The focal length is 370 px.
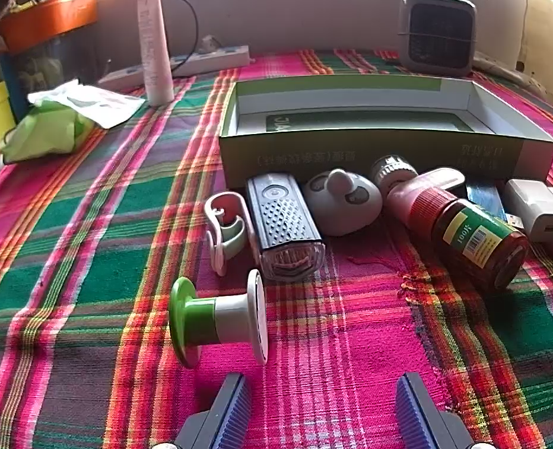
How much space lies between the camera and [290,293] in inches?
6.18

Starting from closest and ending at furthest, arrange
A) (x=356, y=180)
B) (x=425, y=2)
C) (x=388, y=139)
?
(x=356, y=180), (x=388, y=139), (x=425, y=2)

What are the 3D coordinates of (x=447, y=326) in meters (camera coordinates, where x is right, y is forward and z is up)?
(0.070, 0.134, -0.040)

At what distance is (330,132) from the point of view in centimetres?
20.8

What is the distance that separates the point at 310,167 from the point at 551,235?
0.498ft

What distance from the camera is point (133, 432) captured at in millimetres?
109

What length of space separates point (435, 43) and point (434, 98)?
0.20 m

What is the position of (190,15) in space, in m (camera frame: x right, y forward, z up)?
(-0.182, 0.644, 0.428)

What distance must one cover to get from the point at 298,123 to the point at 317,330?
0.706ft

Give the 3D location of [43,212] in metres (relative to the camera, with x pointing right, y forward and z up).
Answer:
(-0.184, 0.248, 0.018)

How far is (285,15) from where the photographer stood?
635 millimetres

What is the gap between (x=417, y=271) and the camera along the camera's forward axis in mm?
160

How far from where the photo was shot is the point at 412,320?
0.14 metres

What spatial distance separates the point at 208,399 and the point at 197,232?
100 millimetres

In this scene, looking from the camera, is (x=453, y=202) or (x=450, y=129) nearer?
(x=453, y=202)

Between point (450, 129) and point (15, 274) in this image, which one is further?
point (450, 129)

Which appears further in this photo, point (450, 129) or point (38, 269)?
point (450, 129)

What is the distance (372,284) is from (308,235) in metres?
0.04

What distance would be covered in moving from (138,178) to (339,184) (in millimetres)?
157

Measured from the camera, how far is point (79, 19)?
56.2 centimetres

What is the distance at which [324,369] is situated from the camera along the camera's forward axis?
12.5 cm

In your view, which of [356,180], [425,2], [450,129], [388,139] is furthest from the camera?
[425,2]

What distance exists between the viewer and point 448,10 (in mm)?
429
